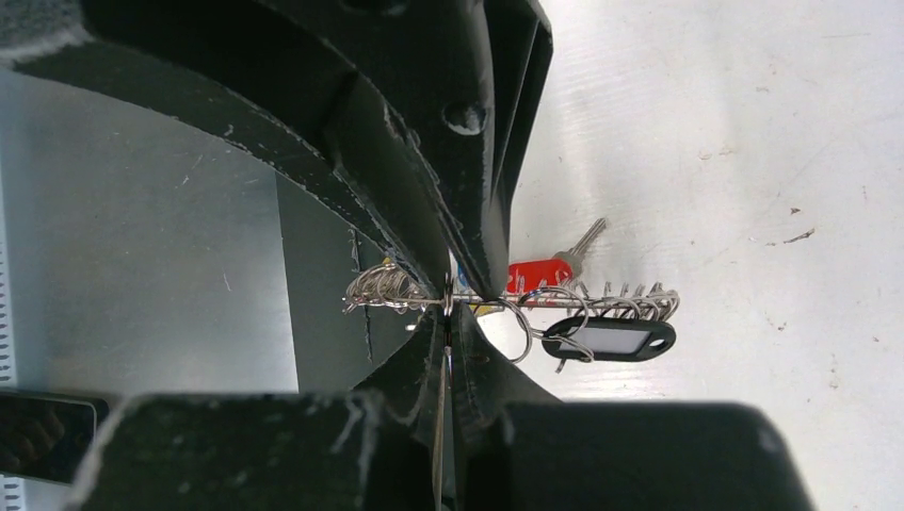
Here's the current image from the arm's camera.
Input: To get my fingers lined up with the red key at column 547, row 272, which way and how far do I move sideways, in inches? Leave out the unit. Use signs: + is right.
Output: 2.5
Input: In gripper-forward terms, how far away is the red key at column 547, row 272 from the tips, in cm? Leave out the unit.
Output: 10.5
